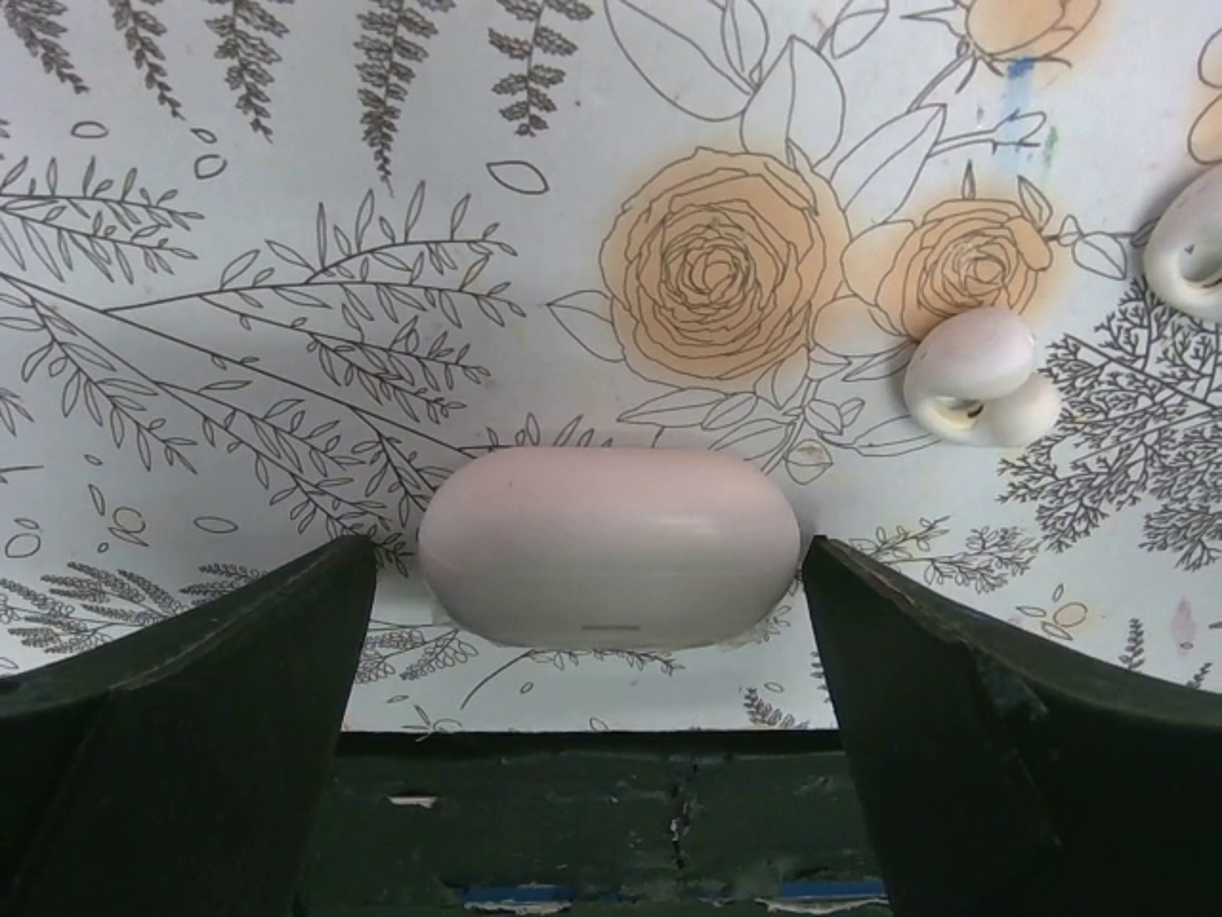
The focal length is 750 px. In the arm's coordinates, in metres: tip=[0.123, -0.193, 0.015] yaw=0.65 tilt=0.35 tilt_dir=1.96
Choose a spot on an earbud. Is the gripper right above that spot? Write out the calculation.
Earbud: at (974, 386)
Going straight down, the gripper lands at: (589, 556)
Offset right in the picture: about 0.062 m
Offset up in the picture: about 0.041 m
Picture right, in the arm's axes = (cos(yaw), sin(yaw)) = (cos(0.65), sin(0.65)) = (0.796, 0.605)
Picture up, in the arm's axes = (-sin(yaw), cos(yaw)) = (-0.605, 0.796)
Move = offset right * picture right + offset up * picture up = 0.062 * (0.796, 0.605) + 0.041 * (-0.605, 0.796) = (0.025, 0.070) m
Target = tip + move = (0.123, -0.193) + (0.025, 0.070) = (0.148, -0.123) m
Distance to move = sqrt(0.025^2 + 0.070^2) = 0.074 m
Lined up (within 0.02 m)? 0.074 >= 0.02, so no
